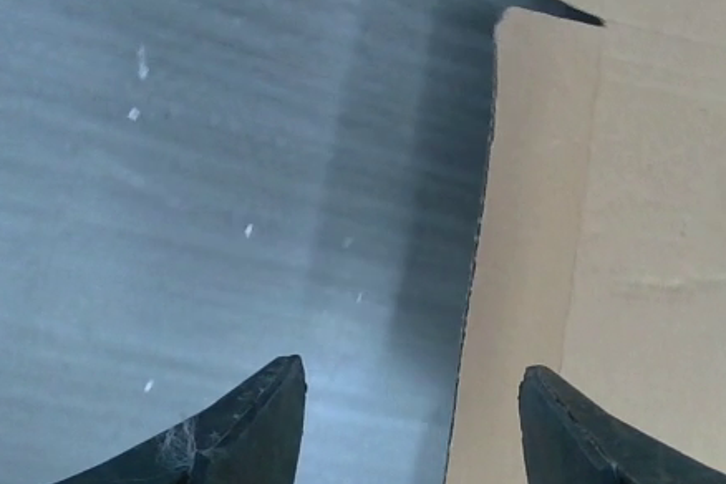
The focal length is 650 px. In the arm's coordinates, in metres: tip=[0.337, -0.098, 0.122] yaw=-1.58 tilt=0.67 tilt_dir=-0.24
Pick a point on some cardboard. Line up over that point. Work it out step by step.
Cardboard: at (710, 244)
Where the gripper would land: (359, 272)
Error right in the picture ≈ 0.124 m
Error up in the picture ≈ 0.015 m
Picture right, in the arm's axes = (cos(yaw), sin(yaw)) = (cos(-1.58), sin(-1.58)) = (-0.009, -1.000)
Picture up, in the arm's axes = (-sin(yaw), cos(yaw)) = (1.000, -0.009)
Move = error right × picture right + error up × picture up = 0.124 × (-0.009, -1.000) + 0.015 × (1.000, -0.009) = (0.014, -0.124) m
Goal = tip + move = (0.337, -0.098) + (0.014, -0.124) = (0.351, -0.222) m
Length of the move = √(0.014² + (-0.124)²) = 0.125 m
Lined up before the move (within 0.02 m)? 0.125 ≥ 0.02, so no
